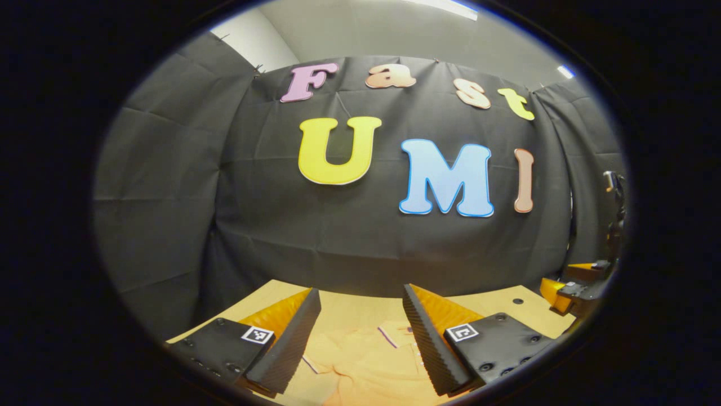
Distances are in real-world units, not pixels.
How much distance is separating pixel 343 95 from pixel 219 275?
1316 millimetres

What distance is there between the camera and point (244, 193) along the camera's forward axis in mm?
744

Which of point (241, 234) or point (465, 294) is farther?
point (241, 234)

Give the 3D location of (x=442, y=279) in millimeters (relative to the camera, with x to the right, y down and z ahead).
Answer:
(338, 336, 634)

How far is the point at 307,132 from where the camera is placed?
2.366ft

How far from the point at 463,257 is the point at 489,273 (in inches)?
7.87

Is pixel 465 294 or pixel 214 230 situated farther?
pixel 214 230

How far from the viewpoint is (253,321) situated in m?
0.074

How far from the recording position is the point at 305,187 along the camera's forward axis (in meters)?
0.714

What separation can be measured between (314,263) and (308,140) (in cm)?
59.5

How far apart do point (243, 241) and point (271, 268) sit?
0.211 metres

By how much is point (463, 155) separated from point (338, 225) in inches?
24.09

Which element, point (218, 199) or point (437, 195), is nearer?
point (437, 195)

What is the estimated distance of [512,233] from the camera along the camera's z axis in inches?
24.01

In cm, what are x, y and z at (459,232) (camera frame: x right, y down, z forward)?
(39.6, 11.3, 63.4)

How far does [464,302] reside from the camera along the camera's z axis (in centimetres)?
54.3

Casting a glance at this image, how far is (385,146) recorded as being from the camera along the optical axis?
2.224 ft

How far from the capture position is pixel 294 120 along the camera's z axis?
75.6cm

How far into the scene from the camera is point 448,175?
0.643 meters

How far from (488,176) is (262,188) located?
1.013 m

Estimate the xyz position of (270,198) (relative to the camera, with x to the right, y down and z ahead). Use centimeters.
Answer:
(-39.9, -4.7, 72.9)
